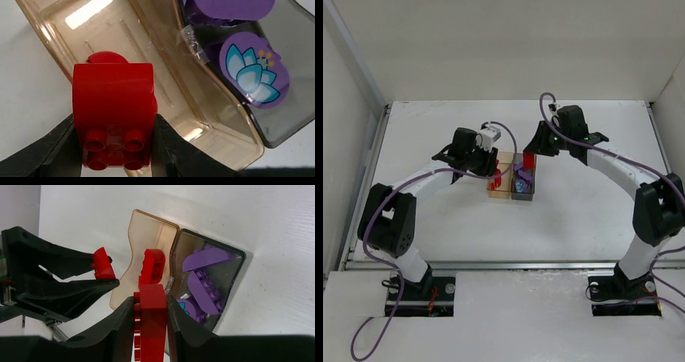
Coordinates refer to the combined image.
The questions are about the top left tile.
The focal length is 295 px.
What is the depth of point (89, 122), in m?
0.12
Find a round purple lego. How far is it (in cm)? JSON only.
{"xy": [250, 70], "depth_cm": 20.8}
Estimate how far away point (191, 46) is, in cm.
19.2
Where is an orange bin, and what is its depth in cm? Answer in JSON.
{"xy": [110, 1], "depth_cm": 22.2}
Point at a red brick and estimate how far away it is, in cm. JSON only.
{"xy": [114, 94], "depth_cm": 11.4}
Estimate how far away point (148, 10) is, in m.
0.22
